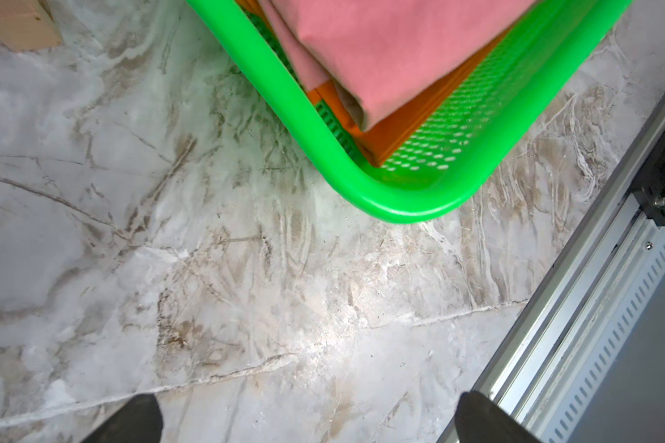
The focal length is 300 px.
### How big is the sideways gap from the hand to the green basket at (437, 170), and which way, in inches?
2.7in right

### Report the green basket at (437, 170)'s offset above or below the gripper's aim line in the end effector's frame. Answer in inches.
1.7in up

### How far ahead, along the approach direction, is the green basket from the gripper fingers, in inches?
About 4.0in

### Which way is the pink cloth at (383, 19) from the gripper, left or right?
Right

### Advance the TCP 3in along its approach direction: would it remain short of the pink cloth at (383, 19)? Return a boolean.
True

